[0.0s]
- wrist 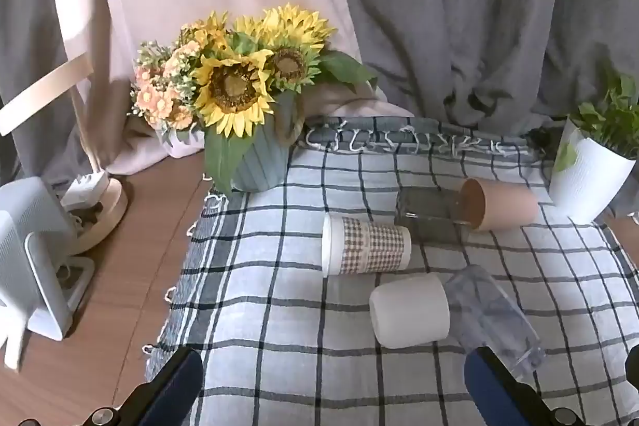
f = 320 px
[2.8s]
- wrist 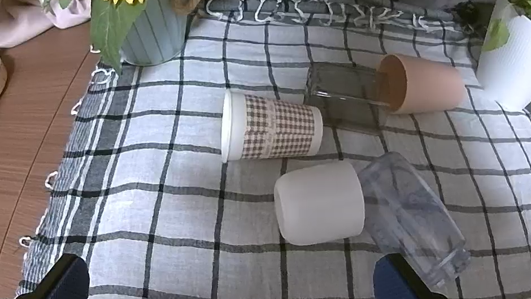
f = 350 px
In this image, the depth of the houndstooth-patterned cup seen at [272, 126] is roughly 31.6 centimeters.
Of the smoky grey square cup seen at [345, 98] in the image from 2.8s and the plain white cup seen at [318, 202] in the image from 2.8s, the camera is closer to the plain white cup.
